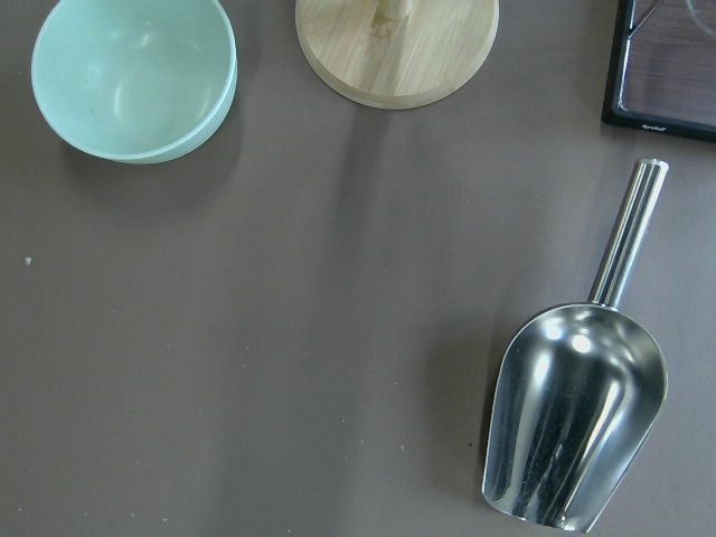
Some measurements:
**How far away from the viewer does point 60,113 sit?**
about 34.1 centimetres

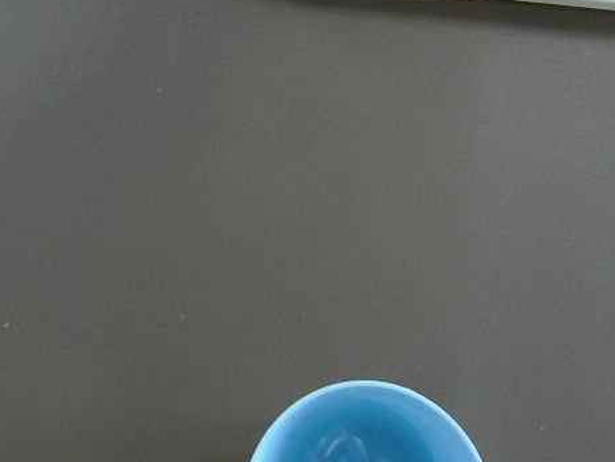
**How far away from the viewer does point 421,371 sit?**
about 27.5 centimetres

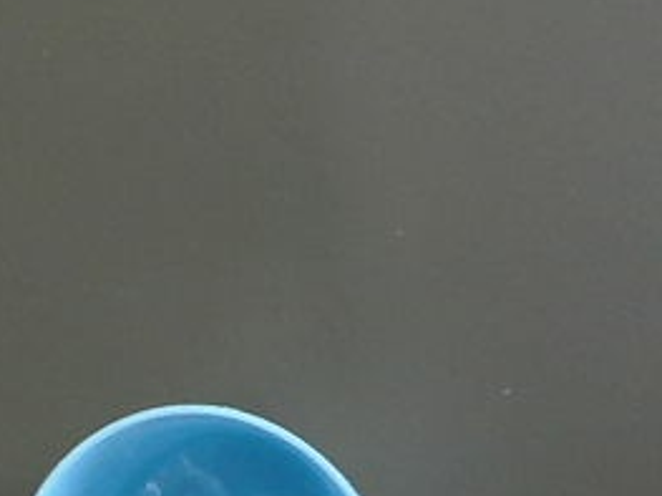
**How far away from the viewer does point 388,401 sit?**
about 31.6 centimetres

